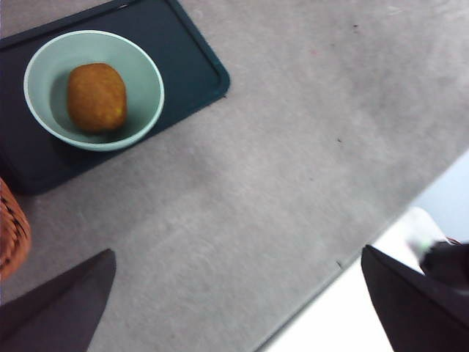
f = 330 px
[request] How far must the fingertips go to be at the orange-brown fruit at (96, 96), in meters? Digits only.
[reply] 0.267
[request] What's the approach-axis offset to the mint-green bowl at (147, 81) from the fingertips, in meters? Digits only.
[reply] 0.260
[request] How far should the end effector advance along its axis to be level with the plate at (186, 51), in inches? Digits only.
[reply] 13.6
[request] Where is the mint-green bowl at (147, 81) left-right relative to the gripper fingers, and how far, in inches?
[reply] 3.9 to the left
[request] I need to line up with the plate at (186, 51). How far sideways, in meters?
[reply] 0.068 to the left
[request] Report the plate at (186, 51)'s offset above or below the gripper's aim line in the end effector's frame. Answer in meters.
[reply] 0.071 up
